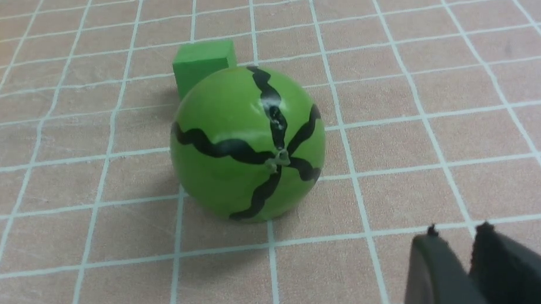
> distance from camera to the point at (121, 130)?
about 34.8 centimeters
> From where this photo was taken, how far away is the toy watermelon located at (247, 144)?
about 23.2 centimeters
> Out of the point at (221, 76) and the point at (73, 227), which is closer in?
the point at (221, 76)
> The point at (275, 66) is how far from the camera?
about 38.1 centimeters
